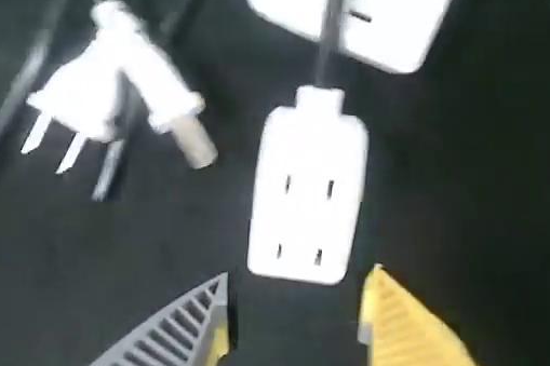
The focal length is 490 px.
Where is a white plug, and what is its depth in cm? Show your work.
Location: (314, 148)
Endpoints: (296, 279), (322, 89)
Apparent span = sqrt((322 - 296)^2 + (279 - 89)^2) = 192 px
True span: about 5.4 cm
Depth = focal length * true span / apparent span = 490 * 5.4 / 192 = 13.8 cm
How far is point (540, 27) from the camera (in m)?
0.145
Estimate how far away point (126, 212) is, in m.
0.165
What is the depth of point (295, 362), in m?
0.174
